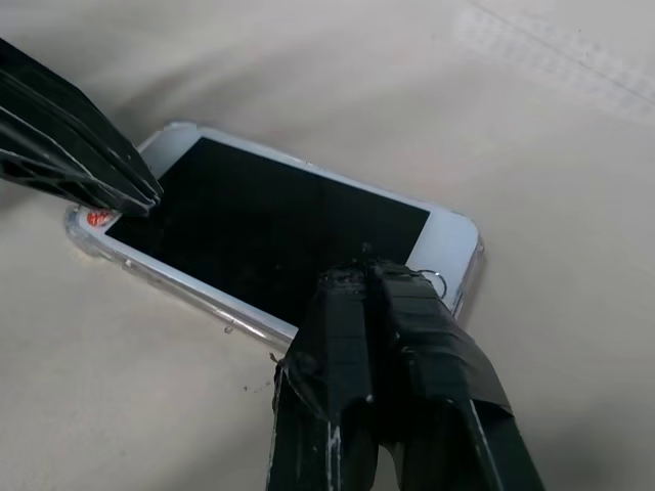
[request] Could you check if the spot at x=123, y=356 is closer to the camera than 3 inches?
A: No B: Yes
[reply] A
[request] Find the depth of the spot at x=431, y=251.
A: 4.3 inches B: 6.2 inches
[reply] A
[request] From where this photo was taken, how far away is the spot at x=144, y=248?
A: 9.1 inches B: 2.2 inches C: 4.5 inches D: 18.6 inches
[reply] C
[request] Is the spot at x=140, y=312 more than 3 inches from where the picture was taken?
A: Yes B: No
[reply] A
